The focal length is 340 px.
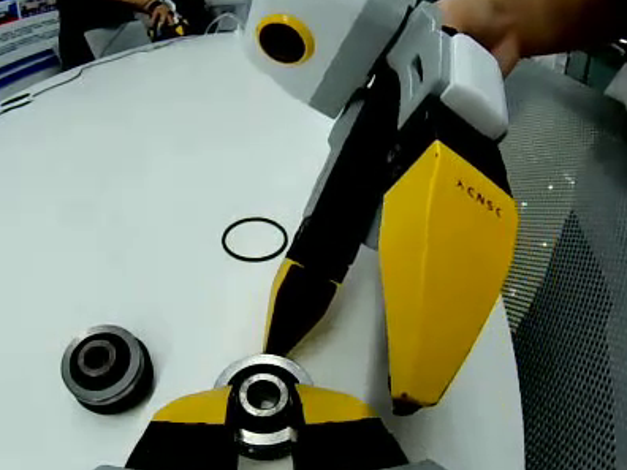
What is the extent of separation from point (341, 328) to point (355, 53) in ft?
0.435

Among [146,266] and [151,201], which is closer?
[146,266]

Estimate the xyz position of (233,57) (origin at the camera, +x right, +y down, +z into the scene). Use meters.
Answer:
(-0.192, -0.463, 0.771)

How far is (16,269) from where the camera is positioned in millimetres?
172

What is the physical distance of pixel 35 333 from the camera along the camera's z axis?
139 millimetres

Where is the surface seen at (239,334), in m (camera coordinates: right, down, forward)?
(-0.036, 0.051, 0.162)

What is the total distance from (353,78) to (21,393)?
0.750ft

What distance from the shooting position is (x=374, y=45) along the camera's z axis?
0.122 m

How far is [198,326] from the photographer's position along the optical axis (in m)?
0.163

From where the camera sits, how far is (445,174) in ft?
0.218

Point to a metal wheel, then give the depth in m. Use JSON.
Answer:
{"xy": [263, 397], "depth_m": 0.127}

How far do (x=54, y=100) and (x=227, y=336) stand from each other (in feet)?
2.429

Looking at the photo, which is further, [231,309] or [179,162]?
[179,162]

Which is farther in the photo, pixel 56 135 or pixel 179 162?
pixel 56 135

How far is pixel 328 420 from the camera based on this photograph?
0.085 m

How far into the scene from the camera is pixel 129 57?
0.923 metres

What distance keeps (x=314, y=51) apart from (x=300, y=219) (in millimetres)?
130

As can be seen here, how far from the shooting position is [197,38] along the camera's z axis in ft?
4.003
